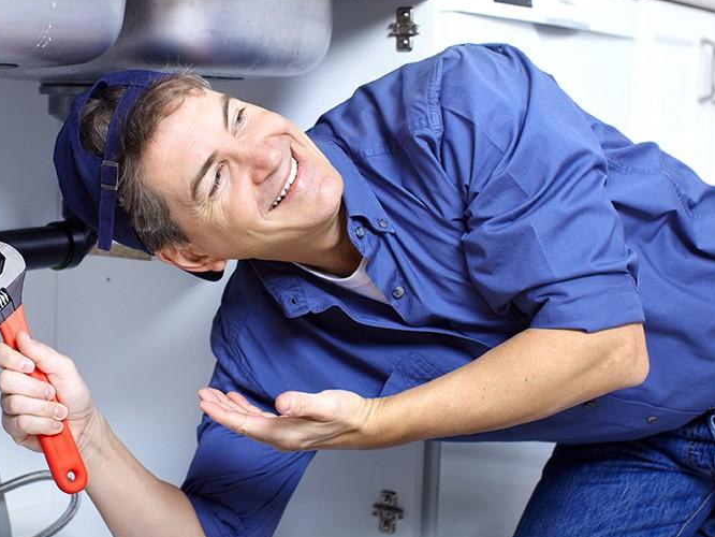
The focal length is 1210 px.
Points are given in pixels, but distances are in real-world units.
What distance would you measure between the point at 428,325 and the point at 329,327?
109mm

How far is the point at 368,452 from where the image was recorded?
138cm

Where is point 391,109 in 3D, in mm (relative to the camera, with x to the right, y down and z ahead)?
(31, -146, 1115)

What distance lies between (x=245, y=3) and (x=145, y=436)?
67 centimetres

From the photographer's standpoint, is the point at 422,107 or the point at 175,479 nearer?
the point at 422,107

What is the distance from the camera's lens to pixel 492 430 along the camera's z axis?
1.06m

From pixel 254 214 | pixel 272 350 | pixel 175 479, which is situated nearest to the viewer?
pixel 254 214

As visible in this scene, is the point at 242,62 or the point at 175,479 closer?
the point at 242,62

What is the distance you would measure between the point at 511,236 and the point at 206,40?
1.10 ft

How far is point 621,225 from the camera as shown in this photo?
106 centimetres

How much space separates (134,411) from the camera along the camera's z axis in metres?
1.57

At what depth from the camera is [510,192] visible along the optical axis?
103 cm

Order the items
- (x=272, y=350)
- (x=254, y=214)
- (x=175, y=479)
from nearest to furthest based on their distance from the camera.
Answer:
(x=254, y=214) < (x=272, y=350) < (x=175, y=479)

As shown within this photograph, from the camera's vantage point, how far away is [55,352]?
3.13 ft

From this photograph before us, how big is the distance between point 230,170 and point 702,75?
1.11 metres

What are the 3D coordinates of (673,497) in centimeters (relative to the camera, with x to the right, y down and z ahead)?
(34, 24, 130)

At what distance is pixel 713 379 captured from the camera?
1.20m

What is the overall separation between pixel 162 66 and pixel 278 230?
0.76 feet

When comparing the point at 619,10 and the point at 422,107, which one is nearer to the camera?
the point at 422,107

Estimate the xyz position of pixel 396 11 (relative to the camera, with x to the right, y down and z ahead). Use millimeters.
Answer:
(42, -274, 1299)

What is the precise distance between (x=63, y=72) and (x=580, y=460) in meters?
0.69

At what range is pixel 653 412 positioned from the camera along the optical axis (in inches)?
47.3

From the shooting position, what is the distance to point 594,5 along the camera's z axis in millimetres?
1540
